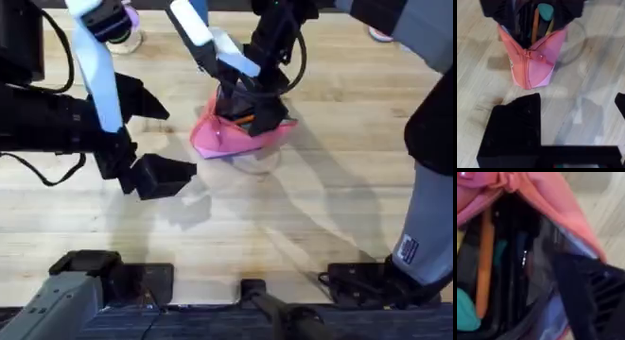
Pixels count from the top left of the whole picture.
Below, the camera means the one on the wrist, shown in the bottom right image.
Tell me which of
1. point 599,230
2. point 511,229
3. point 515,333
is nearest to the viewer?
point 511,229

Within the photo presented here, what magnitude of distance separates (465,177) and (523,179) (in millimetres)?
38

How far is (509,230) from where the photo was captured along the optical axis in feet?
0.790

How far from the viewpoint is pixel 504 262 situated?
25.0 cm

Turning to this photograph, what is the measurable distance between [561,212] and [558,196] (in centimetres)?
1.1

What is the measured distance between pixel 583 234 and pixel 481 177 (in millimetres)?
74

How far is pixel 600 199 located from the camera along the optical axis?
10.89 inches

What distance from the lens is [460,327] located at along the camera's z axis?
258mm

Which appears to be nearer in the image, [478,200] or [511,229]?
[478,200]

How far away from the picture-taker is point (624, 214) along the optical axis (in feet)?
0.932

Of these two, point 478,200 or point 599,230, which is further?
point 599,230

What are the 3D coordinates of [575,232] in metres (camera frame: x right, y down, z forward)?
(0.020, -0.015, 0.196)

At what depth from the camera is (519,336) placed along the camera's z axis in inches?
10.32

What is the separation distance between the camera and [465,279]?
253 mm

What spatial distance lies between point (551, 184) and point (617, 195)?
0.311 feet

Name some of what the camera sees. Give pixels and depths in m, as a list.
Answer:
- slim orange pen (485, 261): 0.239 m
- pouch (496, 186): 0.195 m

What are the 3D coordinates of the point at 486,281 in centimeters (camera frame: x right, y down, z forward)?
(-4.4, 2.0, 24.5)

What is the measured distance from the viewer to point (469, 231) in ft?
0.791
